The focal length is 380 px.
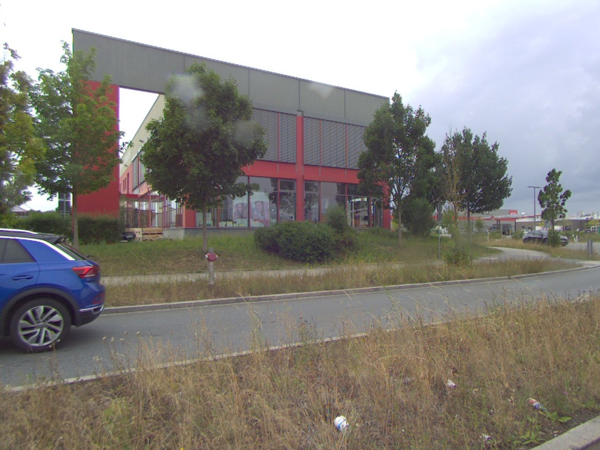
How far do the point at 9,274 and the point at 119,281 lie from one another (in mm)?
1280

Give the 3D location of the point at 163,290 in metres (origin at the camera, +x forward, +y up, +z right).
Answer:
(9.95, -1.64, -3.59)

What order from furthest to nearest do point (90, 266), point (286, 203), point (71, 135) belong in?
point (286, 203)
point (71, 135)
point (90, 266)

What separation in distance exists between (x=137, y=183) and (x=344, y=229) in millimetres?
27967

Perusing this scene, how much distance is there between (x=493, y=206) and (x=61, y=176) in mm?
27307

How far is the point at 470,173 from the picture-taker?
26366mm

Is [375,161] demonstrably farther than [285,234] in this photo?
Yes

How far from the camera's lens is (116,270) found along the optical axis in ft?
17.5

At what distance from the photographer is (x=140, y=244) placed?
1697 cm

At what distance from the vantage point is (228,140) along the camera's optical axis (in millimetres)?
15217

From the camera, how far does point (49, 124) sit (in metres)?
13.7

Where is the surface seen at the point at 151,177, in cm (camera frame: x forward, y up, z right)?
(1552, 186, -610)

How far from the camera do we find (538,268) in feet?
54.7

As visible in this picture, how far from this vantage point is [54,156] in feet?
43.7

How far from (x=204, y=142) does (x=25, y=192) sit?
7.92 m

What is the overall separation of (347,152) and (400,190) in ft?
26.1

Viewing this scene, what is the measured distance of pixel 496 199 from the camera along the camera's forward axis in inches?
1073

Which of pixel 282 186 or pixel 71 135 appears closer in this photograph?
pixel 71 135

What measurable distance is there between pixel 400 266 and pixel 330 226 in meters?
6.59

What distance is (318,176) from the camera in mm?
28868

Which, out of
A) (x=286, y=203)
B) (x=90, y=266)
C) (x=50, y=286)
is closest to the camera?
(x=50, y=286)

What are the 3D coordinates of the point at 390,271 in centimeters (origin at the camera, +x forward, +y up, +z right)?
(1246, -144, 290)

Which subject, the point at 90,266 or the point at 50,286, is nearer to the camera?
the point at 50,286
